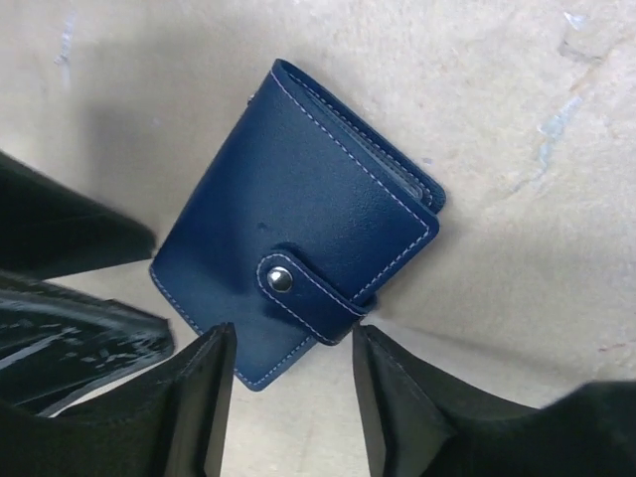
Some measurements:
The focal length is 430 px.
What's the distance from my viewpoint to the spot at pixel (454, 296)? 5.9 inches
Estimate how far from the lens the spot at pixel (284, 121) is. 5.6 inches
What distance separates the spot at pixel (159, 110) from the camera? 7.1 inches
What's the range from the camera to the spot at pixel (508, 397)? 5.9 inches
